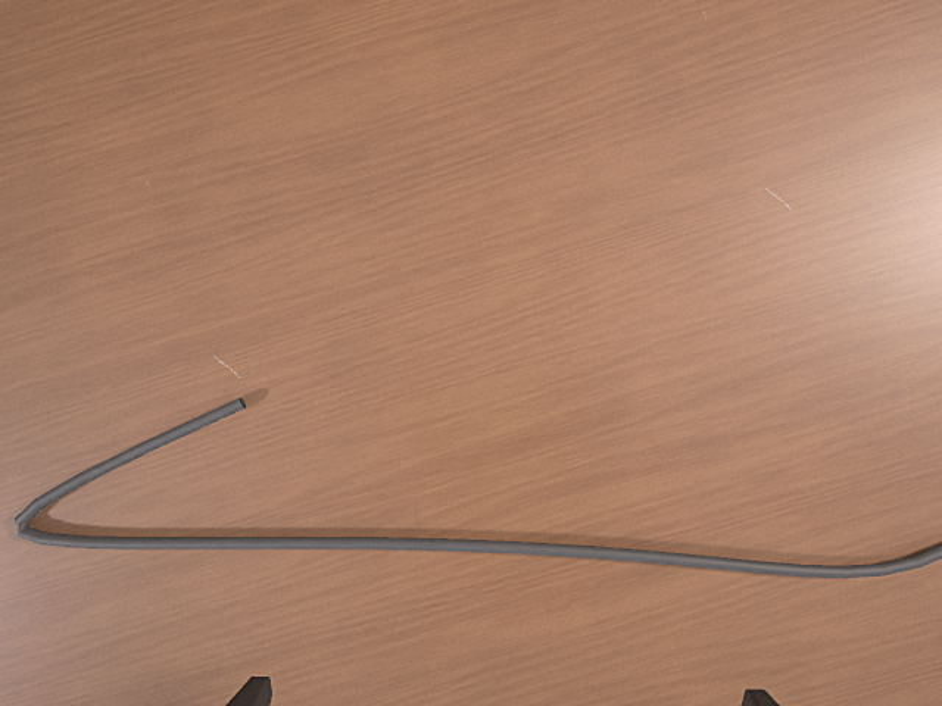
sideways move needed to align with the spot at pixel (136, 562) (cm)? 11.8 left
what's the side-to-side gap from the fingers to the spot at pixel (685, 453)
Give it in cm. 6.2 right
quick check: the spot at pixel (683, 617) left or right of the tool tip right
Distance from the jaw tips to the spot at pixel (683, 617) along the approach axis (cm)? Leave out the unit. 7.6
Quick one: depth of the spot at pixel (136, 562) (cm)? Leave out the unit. 20.3
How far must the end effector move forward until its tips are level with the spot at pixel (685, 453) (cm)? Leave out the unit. 9.6
